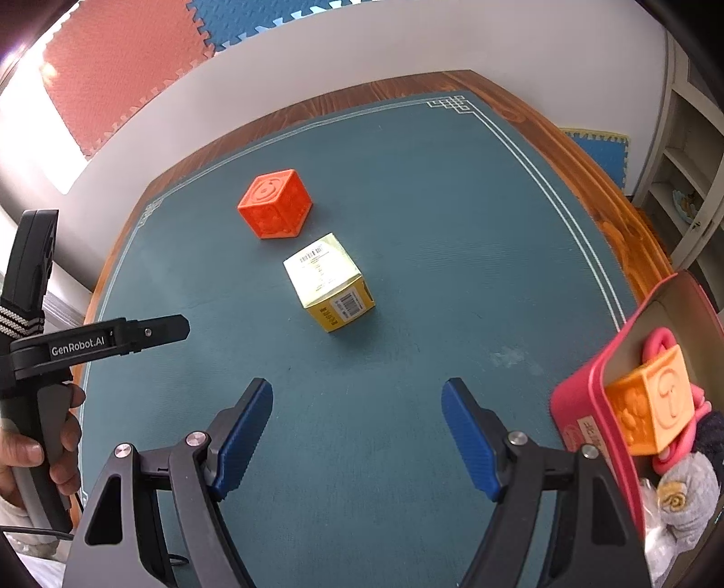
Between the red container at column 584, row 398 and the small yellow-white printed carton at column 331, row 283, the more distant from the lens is the small yellow-white printed carton.
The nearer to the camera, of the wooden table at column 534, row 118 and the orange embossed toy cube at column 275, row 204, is the orange embossed toy cube.
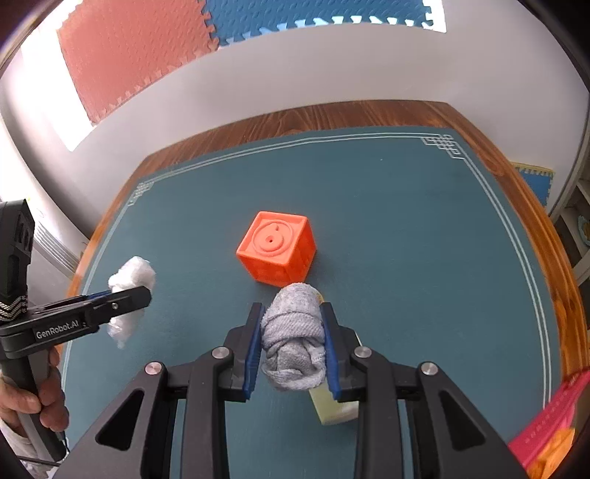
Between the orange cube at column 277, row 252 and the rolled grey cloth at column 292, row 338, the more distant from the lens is the orange cube.
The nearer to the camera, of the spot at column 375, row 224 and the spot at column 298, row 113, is the spot at column 375, row 224.
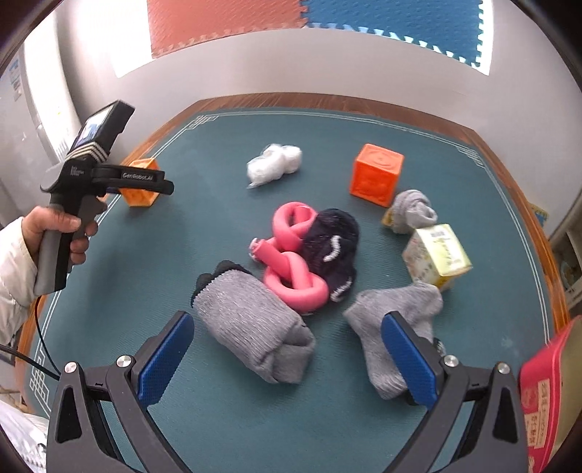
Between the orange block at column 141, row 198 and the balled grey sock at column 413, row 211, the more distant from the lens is the orange block.
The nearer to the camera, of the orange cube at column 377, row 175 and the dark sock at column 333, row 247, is the dark sock.
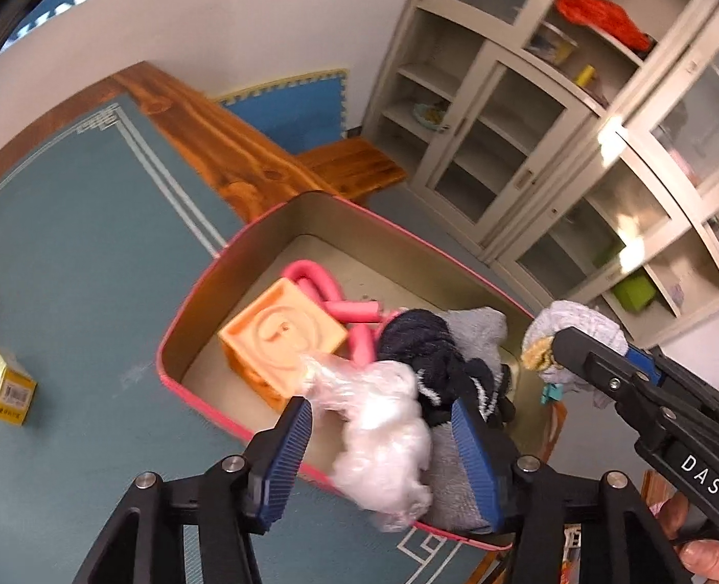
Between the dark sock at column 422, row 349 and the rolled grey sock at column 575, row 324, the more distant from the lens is the dark sock.
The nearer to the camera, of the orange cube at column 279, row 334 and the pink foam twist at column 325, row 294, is the orange cube.
